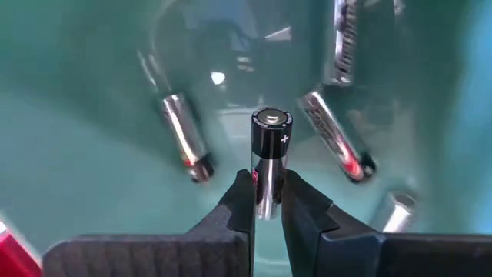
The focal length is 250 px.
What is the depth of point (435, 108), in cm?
10.3
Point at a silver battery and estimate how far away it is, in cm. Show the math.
Location: (393, 218)
Opposite edges: (380, 205), (412, 221)
Apparent size = √((412 - 380)² + (221 - 205)²) = 36 px
True size ≈ 2.0 cm
Distance = focal length × true size / apparent size = 250 × 2.0 / 36 = 13.9 cm
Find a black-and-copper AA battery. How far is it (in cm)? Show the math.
Location: (270, 119)
Opposite edges: (251, 163), (285, 164)
Apparent size = √((285 - 251)² + (164 - 163)²) = 34 px
True size ≈ 1.2 cm
Distance = focal length × true size / apparent size = 250 × 1.2 / 34 = 8.8 cm
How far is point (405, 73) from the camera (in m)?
0.099
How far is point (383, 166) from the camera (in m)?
0.122
